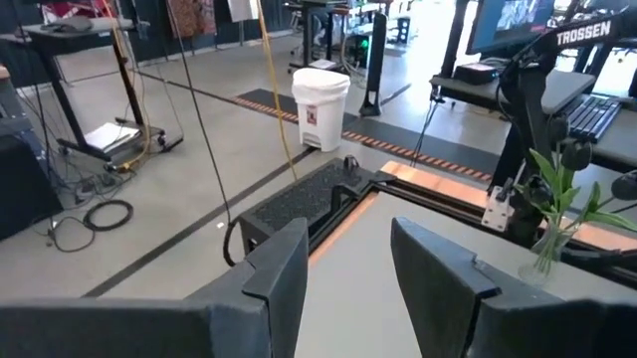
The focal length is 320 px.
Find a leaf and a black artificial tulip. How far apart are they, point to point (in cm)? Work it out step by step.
Leaf: pixel (547, 170), depth ~ 50.2 cm
Black artificial tulip: pixel (578, 150), depth ~ 43.8 cm
Gap across the image ~ 2.5 cm
Depth gap = 50.2 - 43.8 = 6.4 cm
Total distance = sqrt(gap across the image**2 + depth gap**2) = sqrt(2.5**2 + 6.4**2) = 6.9 cm
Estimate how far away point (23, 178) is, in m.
1.798
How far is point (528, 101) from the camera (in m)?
0.647
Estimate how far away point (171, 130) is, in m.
2.988
